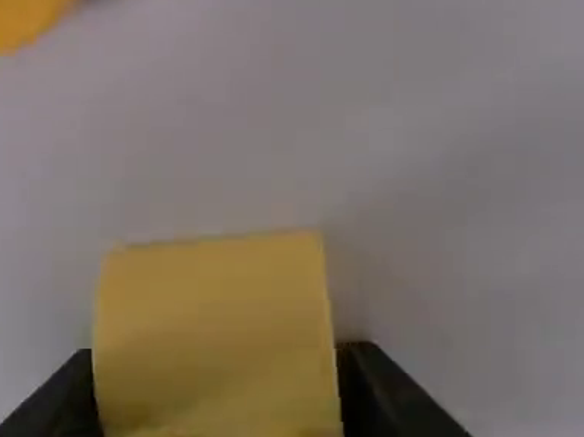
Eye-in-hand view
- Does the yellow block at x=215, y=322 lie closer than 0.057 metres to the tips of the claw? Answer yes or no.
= yes
